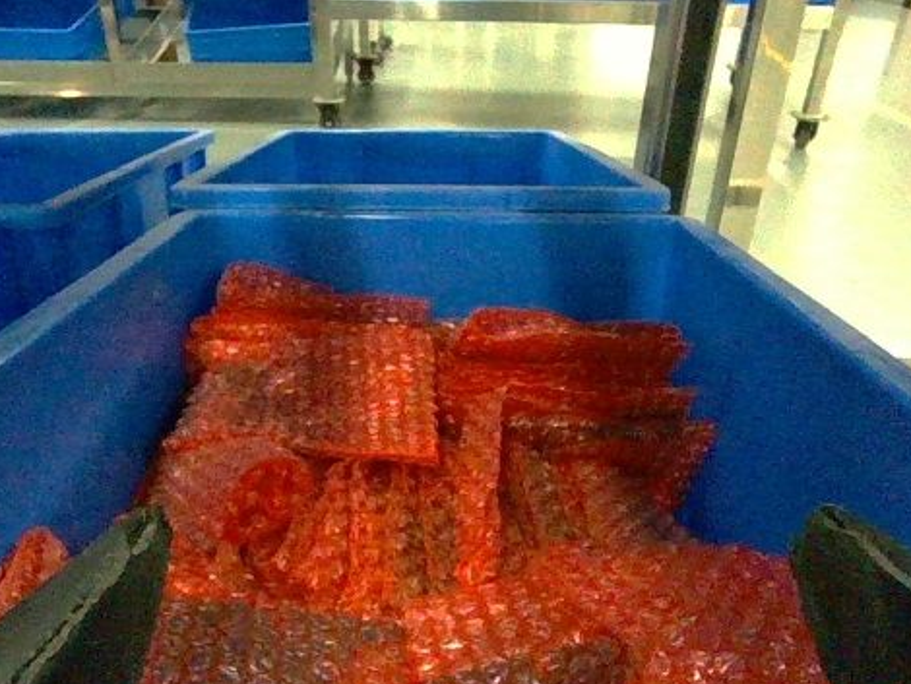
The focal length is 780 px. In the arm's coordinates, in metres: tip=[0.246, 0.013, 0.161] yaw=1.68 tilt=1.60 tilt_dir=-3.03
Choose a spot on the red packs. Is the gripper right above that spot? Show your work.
Red packs: pixel (435, 555)
Going straight down, the gripper lands: below the image
Gap right in the image ≈ 0.001 m
Gap up in the image ≈ 0.161 m
Image right, in the arm's axes = (cos(yaw), sin(yaw)) = (cos(1.68), sin(1.68)) = (-0.109, 0.994)
Image up, in the arm's axes = (-sin(yaw), cos(yaw)) = (-0.994, -0.109)
Move = gap right × image right + gap up × image up = 0.001 × (-0.109, 0.994) + 0.161 × (-0.994, -0.109) = (-0.160, -0.017) m
Target = tip + move = (0.246, 0.013) + (-0.160, -0.017) = (0.086, -0.004) m
Length of the move = √((-0.160)² + (-0.017)²) = 0.161 m
Lined up (within 0.02 m)? 0.161 ≥ 0.02, so no
